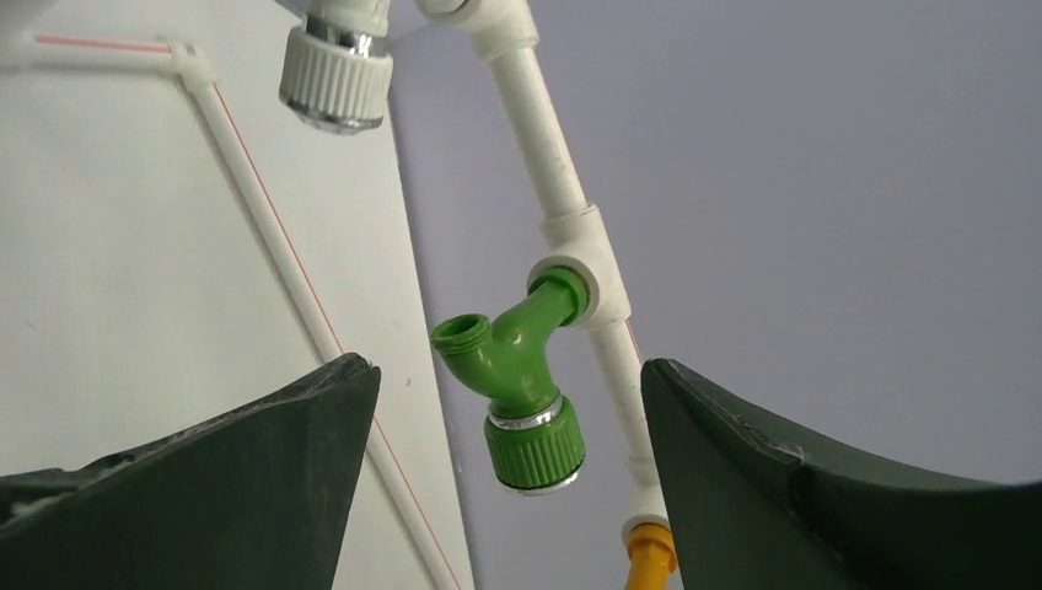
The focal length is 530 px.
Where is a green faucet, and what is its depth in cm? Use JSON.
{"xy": [493, 350], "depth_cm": 18.1}
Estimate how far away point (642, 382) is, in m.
0.146
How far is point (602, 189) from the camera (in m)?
0.737
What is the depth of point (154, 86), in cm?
50.6
